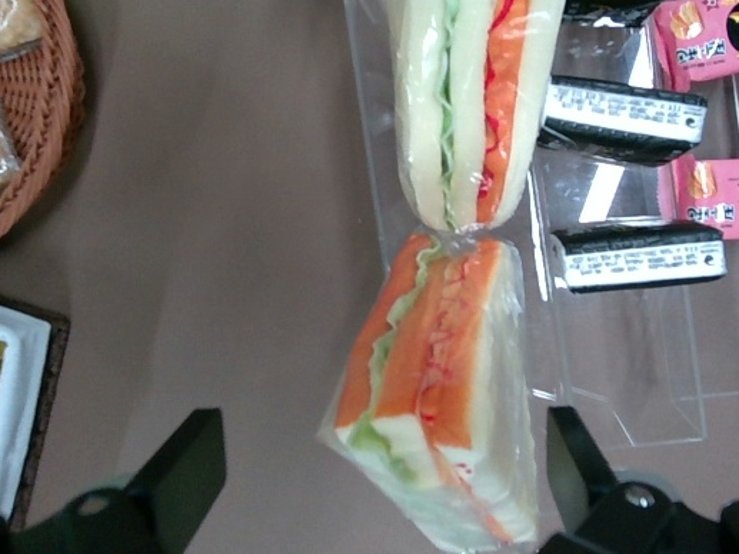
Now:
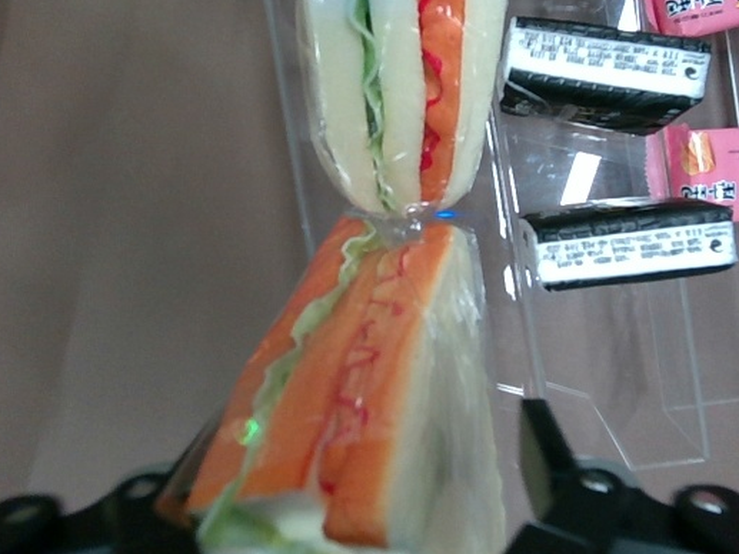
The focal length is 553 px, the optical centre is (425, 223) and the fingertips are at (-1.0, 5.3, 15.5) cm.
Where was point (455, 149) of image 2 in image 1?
[505, 184]
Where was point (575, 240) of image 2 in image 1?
[595, 253]
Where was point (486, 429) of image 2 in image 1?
[524, 399]
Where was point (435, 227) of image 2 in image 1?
[487, 243]
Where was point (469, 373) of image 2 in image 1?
[514, 352]
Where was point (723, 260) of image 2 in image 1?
[715, 272]
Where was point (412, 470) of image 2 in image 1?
[482, 409]
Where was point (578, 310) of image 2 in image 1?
[598, 310]
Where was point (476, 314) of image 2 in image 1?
[519, 309]
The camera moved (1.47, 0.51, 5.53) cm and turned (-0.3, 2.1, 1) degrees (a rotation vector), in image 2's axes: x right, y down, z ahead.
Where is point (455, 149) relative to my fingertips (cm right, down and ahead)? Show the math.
In image 1: (505, 184)
Lens distortion: small
Without the rotation = (505, 184) rotated by (0.3, -2.1, -1) degrees = (484, 180)
Parallax in y = 180 - 149 = 31 px
Pixels from centre = 180 - 223 = -43 px
Depth = (focal length × move down - pixels from centre × move ahead) / parallax = (553 × 0.51 - (-43) × 5.53) / 31 = (282.03 - (-237.79)) / 31 = 519.82 / 31 = 16.8 cm
Right of the camera = (x - centre x) × depth / focal length = (455 - 425) × 16.8 / 553 = 0.9 cm
Down from the camera = (y - centre y) × depth / focal length = (149 - 223) × 16.8 / 553 = -2.2 cm
Offset = (right, down, depth) - fingertips = (0.9, -2.2, 16.8) - (-1.0, 5.3, 15.5) = (1.9, -7.5, 1.3) cm
Would closing now pinch that exact spot? no
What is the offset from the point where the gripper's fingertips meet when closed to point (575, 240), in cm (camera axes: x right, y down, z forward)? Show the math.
In image 1: (595, 253)
Lens distortion: small
Without the rotation = (595, 253) rotated by (0.3, -2.1, -1) degrees = (573, 247)
Parallax in y = 247 - 240 = 7 px, too small to triangulate
Depth ≈ 20.5 cm
Right of the camera = (x - centre x) × depth / focal length = (575 - 425) × 20.5 / 553 = 5.6 cm
Down from the camera = (y - centre y) × depth / focal length = (240 - 223) × 20.5 / 553 = 0.6 cm
Offset = (right, down, depth) - fingertips = (5.6, 0.6, 20.5) - (-1.0, 5.3, 15.5) = (6.6, -4.7, 5.0) cm
Would closing now pinch that exact spot? no
